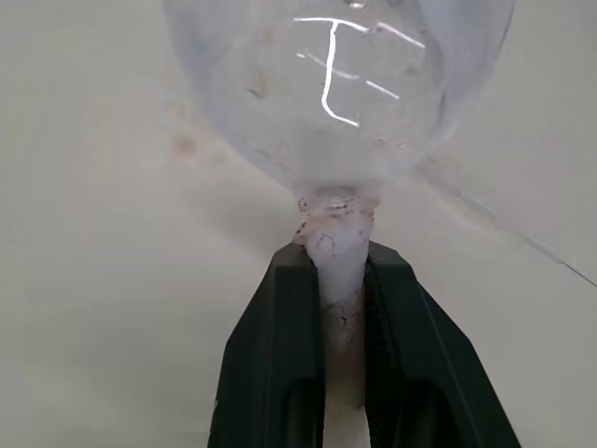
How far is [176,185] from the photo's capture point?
17.2 cm

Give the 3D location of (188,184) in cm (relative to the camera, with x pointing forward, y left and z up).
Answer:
(17.3, 4.7, 1.6)

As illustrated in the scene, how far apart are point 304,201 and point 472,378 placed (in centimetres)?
4.2

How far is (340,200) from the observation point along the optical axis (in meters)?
0.081

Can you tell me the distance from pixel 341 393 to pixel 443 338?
2.1cm

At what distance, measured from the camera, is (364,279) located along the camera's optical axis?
7.7 centimetres

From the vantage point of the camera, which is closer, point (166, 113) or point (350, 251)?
point (350, 251)

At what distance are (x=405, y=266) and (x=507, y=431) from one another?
0.028m

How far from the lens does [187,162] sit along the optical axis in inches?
7.00

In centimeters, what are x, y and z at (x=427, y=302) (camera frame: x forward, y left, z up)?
(6.9, -2.1, -1.3)

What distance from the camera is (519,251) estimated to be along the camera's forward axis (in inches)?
8.25

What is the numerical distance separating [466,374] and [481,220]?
0.163 m

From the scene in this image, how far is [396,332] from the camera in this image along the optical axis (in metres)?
0.065

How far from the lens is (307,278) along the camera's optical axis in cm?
7.1

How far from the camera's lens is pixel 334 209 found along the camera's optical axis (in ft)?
0.261

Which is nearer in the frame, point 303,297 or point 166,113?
point 303,297
